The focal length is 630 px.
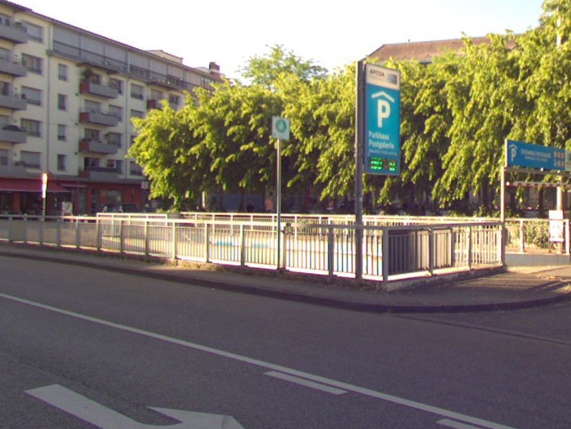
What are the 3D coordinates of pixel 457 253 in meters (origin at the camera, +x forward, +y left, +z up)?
(11.93, -3.37, -0.75)

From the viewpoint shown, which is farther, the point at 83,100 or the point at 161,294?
the point at 83,100

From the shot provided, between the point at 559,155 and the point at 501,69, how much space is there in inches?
219

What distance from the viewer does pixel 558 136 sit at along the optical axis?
17198 mm

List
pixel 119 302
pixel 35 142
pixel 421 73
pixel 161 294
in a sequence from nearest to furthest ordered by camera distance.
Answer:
pixel 119 302 → pixel 161 294 → pixel 421 73 → pixel 35 142

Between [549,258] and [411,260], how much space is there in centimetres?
708

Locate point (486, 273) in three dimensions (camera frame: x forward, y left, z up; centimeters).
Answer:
(1250, -414, -118)

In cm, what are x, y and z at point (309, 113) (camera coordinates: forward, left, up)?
(2830, -113, 444)

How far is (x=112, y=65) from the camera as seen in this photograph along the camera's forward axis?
2739 inches

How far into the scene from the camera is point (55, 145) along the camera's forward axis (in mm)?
63228

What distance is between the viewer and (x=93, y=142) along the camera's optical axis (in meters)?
68.8

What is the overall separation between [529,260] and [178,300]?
10183 mm

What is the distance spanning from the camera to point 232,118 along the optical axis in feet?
103

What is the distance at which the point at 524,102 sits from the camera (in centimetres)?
1838

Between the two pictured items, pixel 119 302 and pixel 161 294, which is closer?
pixel 119 302

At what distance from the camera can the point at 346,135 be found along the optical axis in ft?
85.0

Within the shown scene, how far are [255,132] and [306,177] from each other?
151 inches

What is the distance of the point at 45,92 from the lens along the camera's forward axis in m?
62.0

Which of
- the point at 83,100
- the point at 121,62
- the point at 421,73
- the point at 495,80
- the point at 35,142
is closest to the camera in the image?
the point at 495,80

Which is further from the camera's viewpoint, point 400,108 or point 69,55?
point 69,55

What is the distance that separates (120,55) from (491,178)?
57.6 metres

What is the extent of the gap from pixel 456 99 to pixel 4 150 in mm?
47082

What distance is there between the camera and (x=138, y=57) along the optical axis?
7303cm
